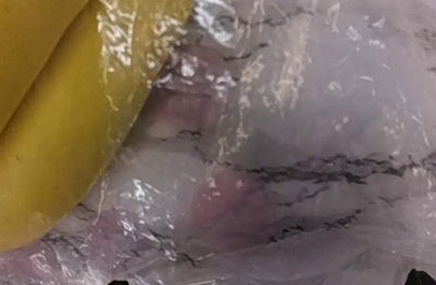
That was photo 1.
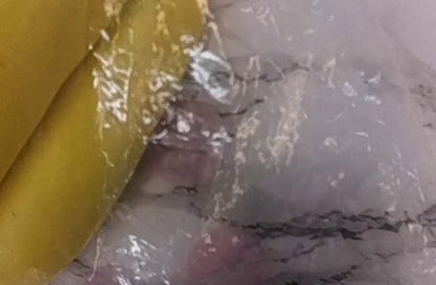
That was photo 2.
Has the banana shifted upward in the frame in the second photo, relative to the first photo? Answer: No.
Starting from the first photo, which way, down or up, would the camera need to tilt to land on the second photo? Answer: Up.
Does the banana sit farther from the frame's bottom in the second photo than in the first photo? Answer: No.
